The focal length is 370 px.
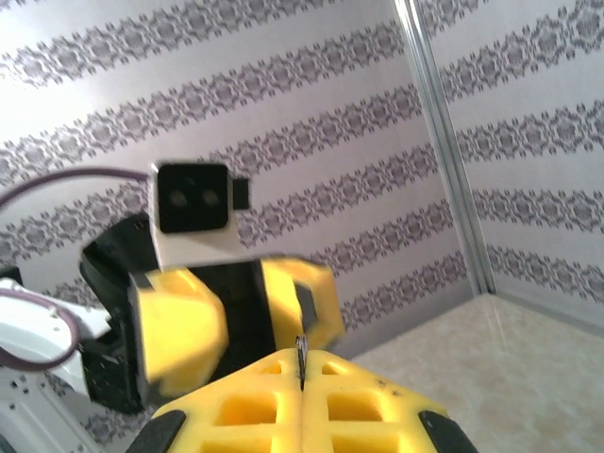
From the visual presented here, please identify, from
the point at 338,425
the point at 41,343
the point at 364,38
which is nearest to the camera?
the point at 338,425

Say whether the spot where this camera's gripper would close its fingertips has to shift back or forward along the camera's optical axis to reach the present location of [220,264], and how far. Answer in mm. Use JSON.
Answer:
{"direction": "forward", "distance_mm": 119}

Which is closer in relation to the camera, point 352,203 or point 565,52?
point 565,52

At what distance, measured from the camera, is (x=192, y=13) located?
68.8cm

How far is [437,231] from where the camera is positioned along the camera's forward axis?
86.8cm

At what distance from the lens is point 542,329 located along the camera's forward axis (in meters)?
0.669

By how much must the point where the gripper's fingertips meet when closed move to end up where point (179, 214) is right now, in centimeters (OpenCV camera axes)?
(-7.0, -4.4, 11.6)

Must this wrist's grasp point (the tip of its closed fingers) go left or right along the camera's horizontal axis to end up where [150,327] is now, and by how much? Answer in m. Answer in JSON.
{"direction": "left", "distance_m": 0.058}

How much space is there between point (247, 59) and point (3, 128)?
45.1cm

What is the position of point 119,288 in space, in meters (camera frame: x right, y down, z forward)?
(-0.129, 0.041, 0.260)

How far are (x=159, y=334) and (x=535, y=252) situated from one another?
30.60 inches

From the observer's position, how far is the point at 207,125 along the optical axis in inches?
28.35

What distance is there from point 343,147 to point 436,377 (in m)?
0.482

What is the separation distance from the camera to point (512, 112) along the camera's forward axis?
649 mm

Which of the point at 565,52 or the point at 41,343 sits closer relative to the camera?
the point at 41,343

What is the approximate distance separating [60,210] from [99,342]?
47.7 cm

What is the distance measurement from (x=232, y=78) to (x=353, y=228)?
1.297 ft

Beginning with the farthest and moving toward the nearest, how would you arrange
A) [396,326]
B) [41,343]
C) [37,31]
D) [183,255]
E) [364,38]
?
[396,326] > [364,38] > [37,31] > [41,343] > [183,255]

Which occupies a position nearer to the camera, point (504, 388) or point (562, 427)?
point (562, 427)

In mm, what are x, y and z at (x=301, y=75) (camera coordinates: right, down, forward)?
(-1, -315, 750)

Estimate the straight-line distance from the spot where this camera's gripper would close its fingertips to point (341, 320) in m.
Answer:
0.080

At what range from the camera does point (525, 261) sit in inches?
29.91

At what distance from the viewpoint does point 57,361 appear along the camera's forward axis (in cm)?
31.3

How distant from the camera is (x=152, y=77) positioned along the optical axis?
68.6 centimetres

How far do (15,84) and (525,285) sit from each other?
1.051m

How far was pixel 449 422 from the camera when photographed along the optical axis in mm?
61

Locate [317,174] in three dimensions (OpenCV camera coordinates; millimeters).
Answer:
(32, -119, 785)
